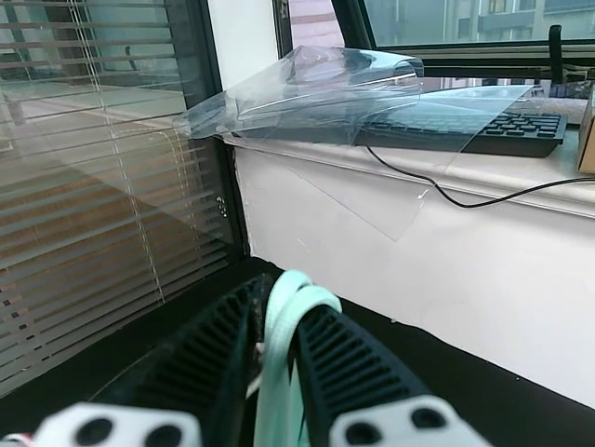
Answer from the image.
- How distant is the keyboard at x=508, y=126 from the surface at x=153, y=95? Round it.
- 0.50 m.
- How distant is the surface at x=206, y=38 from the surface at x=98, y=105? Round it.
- 0.19 m.
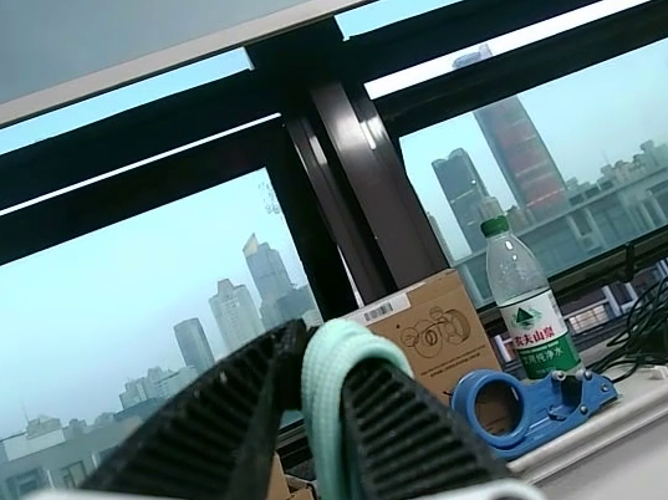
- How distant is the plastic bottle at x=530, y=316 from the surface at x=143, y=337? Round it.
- 0.44 m.
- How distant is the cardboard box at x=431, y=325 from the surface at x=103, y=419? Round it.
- 0.43 m.
